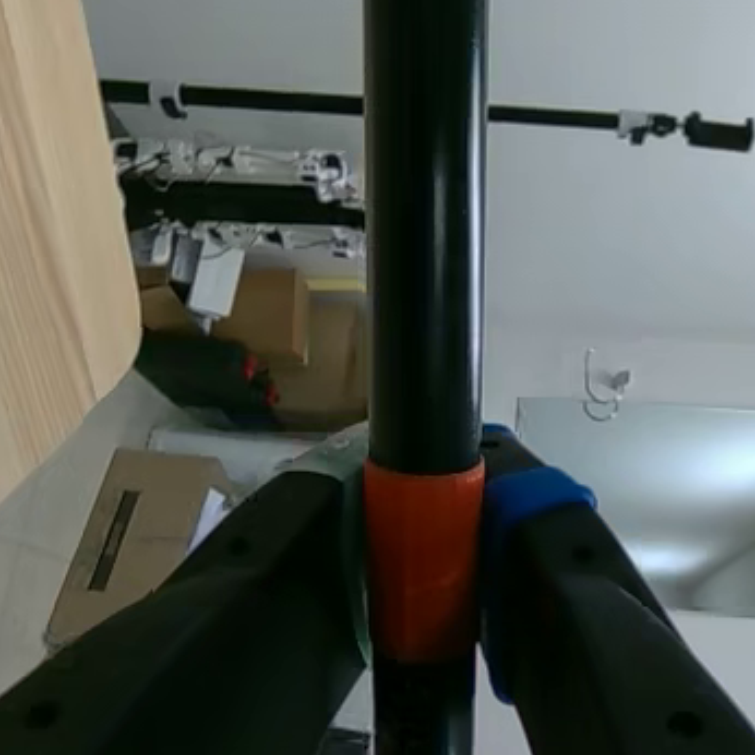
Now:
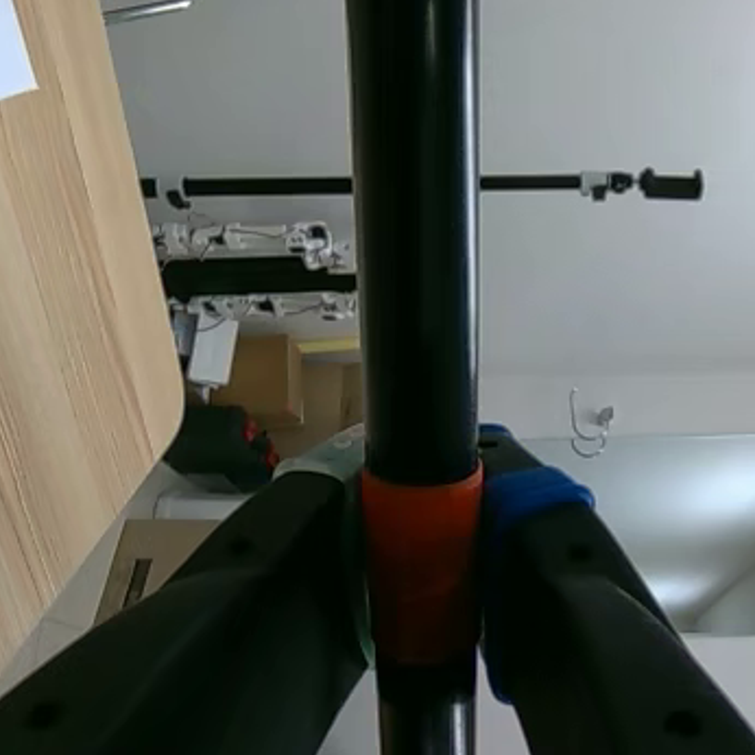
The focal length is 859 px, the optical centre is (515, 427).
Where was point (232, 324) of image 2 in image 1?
[238, 253]
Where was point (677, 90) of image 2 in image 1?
[730, 33]
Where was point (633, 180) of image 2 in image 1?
[677, 123]
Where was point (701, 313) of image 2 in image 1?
[731, 279]
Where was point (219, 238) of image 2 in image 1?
[226, 160]
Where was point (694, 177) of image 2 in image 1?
[746, 126]
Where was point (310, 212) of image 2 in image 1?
[324, 137]
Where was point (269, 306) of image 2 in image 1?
[277, 237]
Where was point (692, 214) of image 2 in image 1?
[737, 168]
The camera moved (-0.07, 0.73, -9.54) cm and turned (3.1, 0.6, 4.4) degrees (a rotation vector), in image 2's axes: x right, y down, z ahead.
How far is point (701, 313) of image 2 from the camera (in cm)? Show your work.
Same point in image 1: (731, 279)
Lens distortion: small
Corrected for the turn = (731, 279) rotated by (-3.1, -0.6, -4.4) degrees = (710, 311)
Shift in x = 710 - 701 = 9 px, too small to triangulate
Depth by eye: about 237.8 cm
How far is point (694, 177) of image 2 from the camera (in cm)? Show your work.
Same point in image 1: (746, 126)
Lens distortion: small
Corrected for the turn = (746, 126) rotated by (-3.1, -0.6, -4.4) degrees = (711, 162)
Shift in x = 711 - 694 = 17 px
Pixels from centre = 711 - 515 = 196 px
Depth = (focal length * move right - pixels from centre * move ahead) / shift = (859 * (-0.07) - 196 * (-9.54)) / 17 = (-60.13 - (-1869.84)) / 17 = 1809.71 / 17 = 106.5 cm
